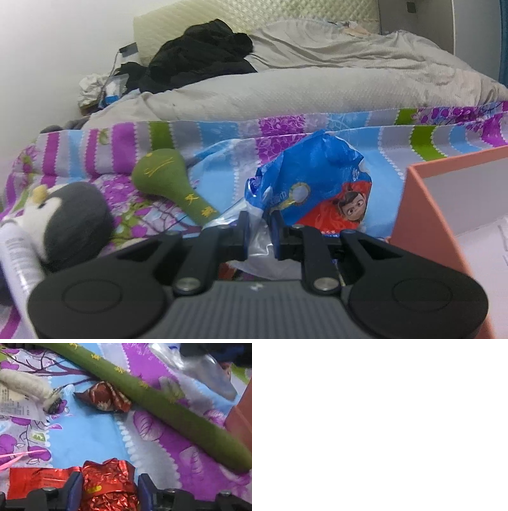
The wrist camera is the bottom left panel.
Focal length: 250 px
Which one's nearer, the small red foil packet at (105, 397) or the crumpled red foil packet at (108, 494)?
The crumpled red foil packet, by the look of it.
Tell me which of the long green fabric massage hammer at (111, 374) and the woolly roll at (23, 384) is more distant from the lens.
Looks like the long green fabric massage hammer.
